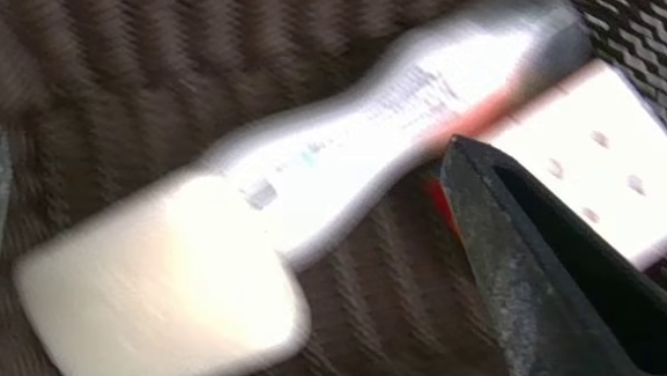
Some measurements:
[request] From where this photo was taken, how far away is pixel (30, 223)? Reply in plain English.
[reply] About 275 mm.
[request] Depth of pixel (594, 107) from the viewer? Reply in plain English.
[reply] Around 262 mm.
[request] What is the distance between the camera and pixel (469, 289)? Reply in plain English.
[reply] Depth: 310 mm.
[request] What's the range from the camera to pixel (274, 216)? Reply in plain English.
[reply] Pixel (274, 216) sits about 259 mm away.
